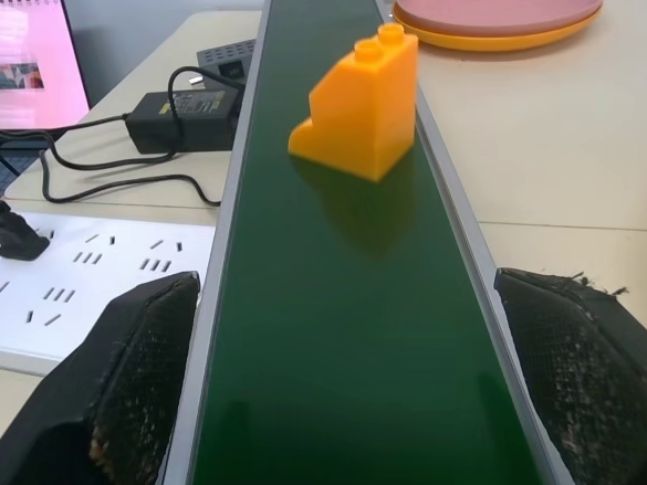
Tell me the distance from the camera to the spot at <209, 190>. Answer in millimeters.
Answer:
315
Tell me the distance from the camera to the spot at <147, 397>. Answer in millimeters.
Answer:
69
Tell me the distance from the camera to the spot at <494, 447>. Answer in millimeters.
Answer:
100
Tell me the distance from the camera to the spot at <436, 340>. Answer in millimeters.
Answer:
123
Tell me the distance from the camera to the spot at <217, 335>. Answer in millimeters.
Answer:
130
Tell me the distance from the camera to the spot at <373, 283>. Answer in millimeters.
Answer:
140
